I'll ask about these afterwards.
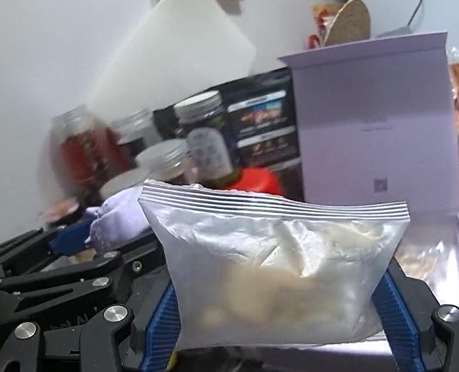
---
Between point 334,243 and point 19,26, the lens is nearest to point 334,243.
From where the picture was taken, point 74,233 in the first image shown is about 20 cm away.
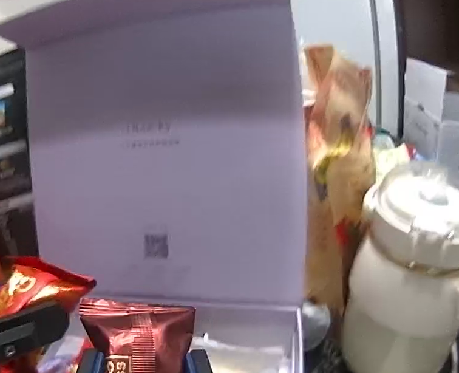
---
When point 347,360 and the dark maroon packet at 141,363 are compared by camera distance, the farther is point 347,360.
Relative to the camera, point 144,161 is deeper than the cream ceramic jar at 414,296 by 7 cm.
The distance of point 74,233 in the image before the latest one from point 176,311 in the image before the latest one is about 13 cm.
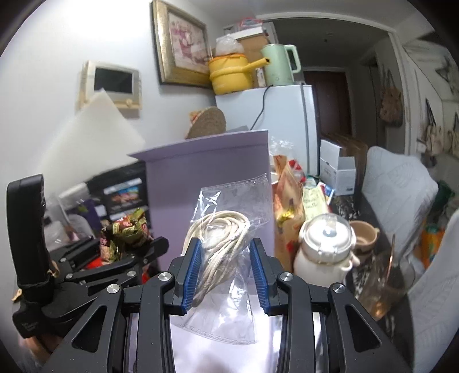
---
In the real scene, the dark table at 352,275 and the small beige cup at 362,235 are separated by 9 cm, point to point.
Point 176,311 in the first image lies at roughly 9 cm from the camera.
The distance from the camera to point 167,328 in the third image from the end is 9 cm.
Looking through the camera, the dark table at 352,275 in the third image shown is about 28 cm away.
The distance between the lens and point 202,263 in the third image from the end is 10 cm.
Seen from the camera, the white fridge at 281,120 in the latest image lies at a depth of 79 cm.
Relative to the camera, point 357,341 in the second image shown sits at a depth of 25 cm.
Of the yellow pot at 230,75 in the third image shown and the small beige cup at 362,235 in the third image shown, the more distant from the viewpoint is the yellow pot.
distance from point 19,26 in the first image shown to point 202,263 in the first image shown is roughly 48 cm
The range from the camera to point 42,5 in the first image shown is 39 cm.
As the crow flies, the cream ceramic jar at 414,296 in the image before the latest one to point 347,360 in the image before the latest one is 9 cm.
